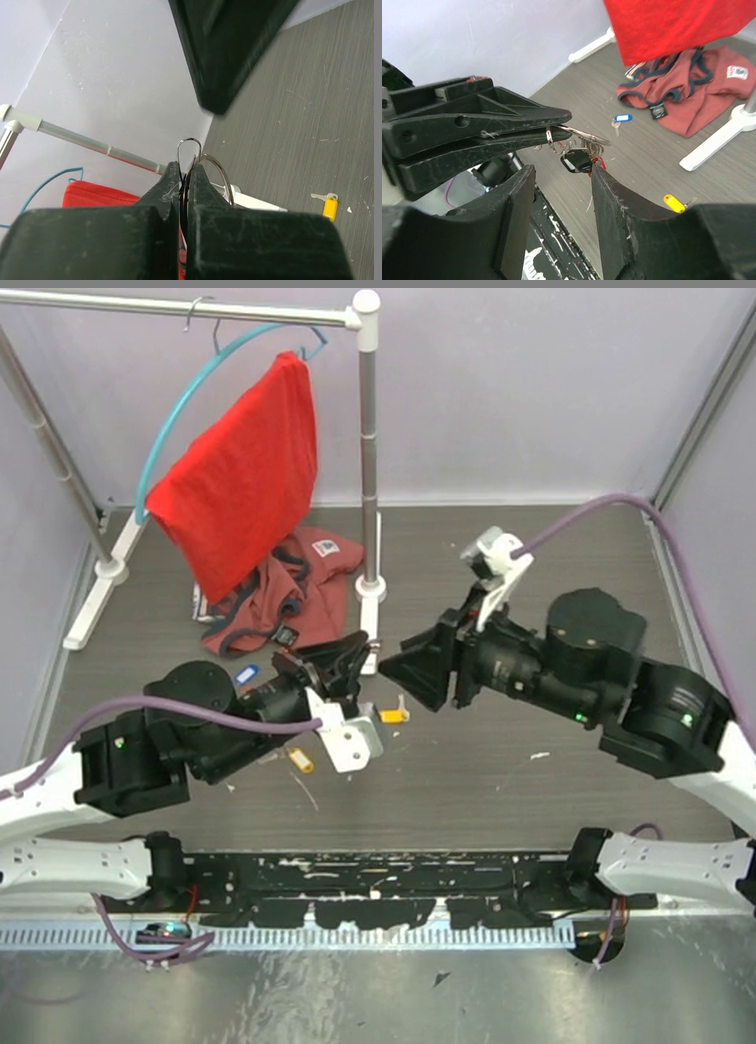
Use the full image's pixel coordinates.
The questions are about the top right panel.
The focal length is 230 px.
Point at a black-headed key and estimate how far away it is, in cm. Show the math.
Location: (577, 160)
Edge pixels: (576, 149), (576, 173)
Size in pixels = 173 − 149 = 24 px
Physical size ≈ 2.7 cm
Distance = focal length × physical size ÷ size in pixels = 230 × 2.7 ÷ 24 = 25.9 cm
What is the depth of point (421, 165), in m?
0.144
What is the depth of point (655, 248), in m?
0.052
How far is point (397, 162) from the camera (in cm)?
14.2
